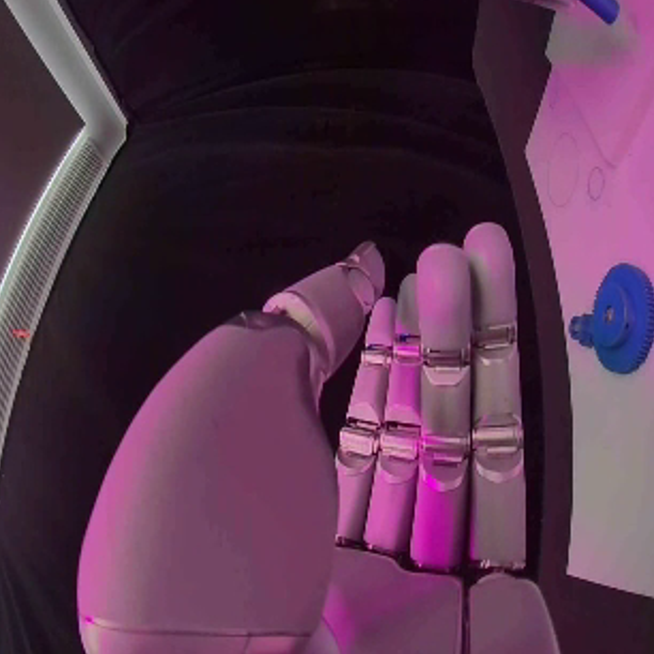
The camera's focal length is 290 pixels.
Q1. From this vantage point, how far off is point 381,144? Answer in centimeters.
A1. 81.2

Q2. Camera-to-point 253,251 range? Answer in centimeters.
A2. 74.7

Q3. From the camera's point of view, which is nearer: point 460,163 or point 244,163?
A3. point 460,163

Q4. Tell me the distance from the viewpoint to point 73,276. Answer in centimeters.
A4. 94.5

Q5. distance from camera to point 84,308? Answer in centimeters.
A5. 84.7

